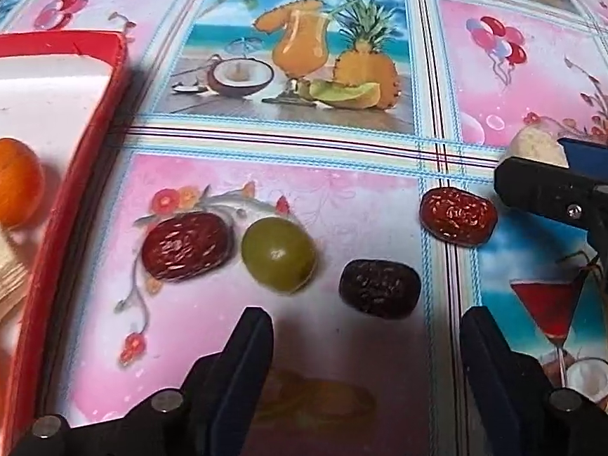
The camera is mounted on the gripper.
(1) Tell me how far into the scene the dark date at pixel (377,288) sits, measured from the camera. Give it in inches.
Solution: I'd estimate 5.5 inches.
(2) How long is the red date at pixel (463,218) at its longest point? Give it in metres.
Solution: Looks like 0.029 metres.
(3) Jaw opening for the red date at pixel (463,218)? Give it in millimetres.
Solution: That'd be about 20 millimetres.
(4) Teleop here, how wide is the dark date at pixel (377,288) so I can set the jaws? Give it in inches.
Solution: Around 0.7 inches, I'd say.
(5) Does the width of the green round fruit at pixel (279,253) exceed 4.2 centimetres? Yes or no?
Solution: no
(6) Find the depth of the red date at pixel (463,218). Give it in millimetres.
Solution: Its depth is about 155 millimetres.
